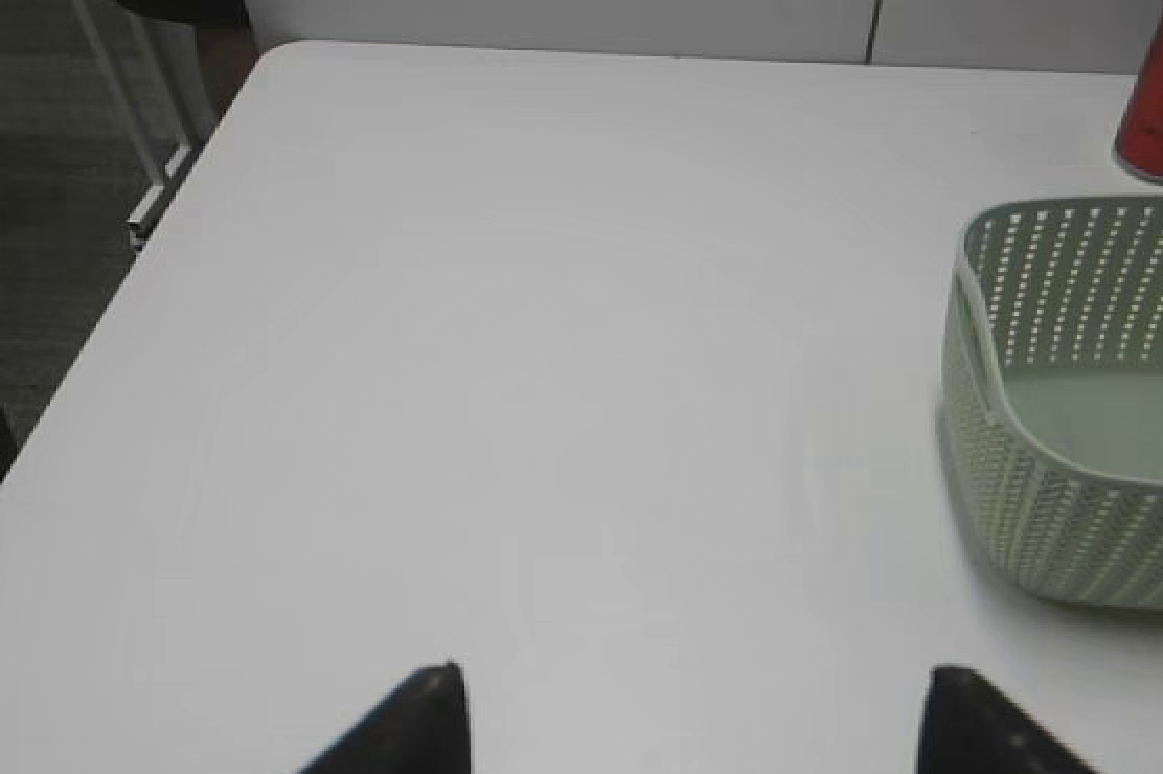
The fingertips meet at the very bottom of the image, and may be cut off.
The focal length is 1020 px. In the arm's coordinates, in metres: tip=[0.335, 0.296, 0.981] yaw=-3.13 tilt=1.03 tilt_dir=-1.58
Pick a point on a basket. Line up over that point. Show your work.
Basket: at (1141, 350)
Where the gripper would land: below the picture
Gap right in the picture ≈ 0.225 m
Gap up in the picture ≈ 0.305 m
Picture right, in the arm's axes = (cos(yaw), sin(yaw)) = (cos(-3.13), sin(-3.13)) = (-1.000, -0.012)
Picture up, in the arm's axes = (-sin(yaw), cos(yaw)) = (0.012, -1.000)
Move = gap right * picture right + gap up * picture up = 0.225 * (-1.000, -0.012) + 0.305 * (0.012, -1.000) = (-0.221, -0.308) m
New position = tip + move = (0.335, 0.296) + (-0.221, -0.308) = (0.114, -0.012) m
Distance to move = sqrt((-0.221)^2 + (-0.308)^2) = 0.379 m
Already lined up (within 0.02 m)? 0.379 >= 0.02, so no
